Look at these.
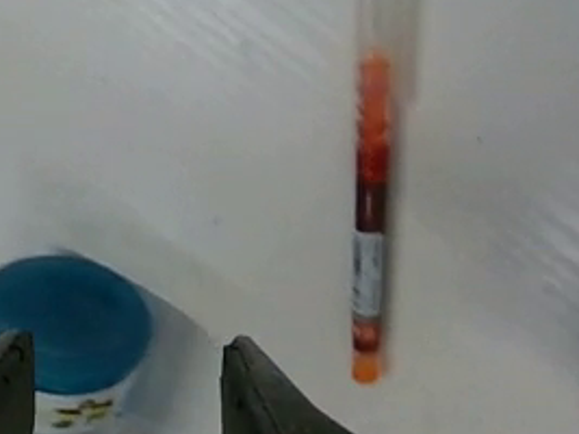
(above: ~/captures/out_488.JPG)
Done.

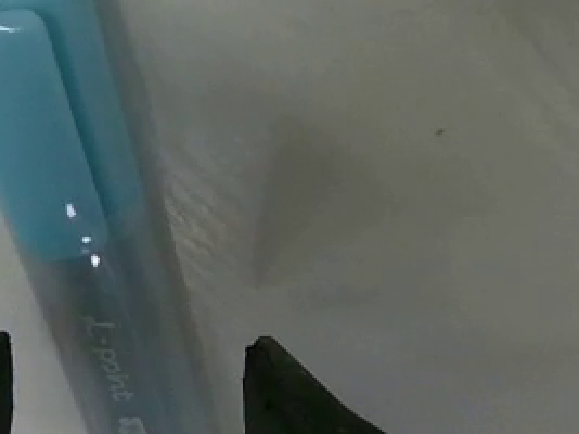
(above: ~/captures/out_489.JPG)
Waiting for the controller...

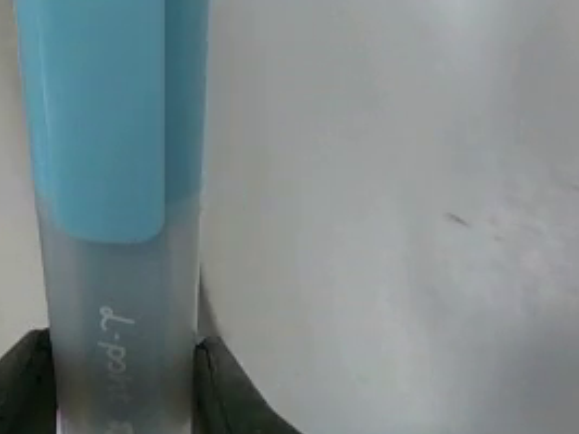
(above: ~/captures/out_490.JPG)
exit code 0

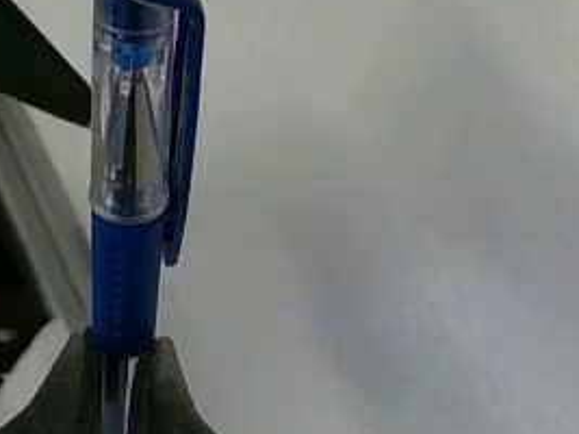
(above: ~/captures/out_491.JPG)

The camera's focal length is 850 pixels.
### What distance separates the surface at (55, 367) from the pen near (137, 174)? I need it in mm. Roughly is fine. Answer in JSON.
{"result_mm": 32}

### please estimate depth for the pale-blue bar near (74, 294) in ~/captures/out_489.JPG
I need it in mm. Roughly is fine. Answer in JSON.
{"result_mm": 140}

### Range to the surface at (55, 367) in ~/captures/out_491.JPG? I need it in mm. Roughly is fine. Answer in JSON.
{"result_mm": 118}

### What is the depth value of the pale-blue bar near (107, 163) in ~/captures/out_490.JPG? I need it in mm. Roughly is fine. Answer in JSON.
{"result_mm": 104}

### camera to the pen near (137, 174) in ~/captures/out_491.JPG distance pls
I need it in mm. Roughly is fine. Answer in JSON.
{"result_mm": 109}

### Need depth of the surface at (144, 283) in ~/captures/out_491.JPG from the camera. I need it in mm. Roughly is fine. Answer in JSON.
{"result_mm": 122}

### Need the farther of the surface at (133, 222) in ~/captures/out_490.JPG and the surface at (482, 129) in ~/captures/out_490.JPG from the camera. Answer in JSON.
{"result": "surface at (482, 129) in ~/captures/out_490.JPG"}

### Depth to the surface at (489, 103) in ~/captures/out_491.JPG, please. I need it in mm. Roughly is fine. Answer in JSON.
{"result_mm": 380}

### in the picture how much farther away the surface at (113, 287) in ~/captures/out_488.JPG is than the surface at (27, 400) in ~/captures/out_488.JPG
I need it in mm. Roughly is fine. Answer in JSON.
{"result_mm": 168}

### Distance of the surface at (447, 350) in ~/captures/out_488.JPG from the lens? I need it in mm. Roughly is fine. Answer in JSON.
{"result_mm": 282}

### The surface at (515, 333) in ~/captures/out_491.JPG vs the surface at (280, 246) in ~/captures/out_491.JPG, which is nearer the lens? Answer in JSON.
{"result": "surface at (515, 333) in ~/captures/out_491.JPG"}

